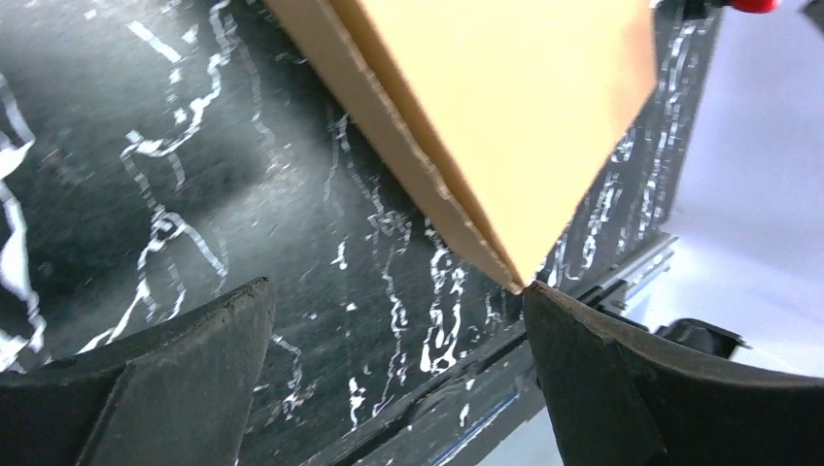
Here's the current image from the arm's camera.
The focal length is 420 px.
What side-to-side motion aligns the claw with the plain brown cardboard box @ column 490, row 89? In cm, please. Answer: right 3.9
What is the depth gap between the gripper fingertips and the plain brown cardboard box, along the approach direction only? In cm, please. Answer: 7.9
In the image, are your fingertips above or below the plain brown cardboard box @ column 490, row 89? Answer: below
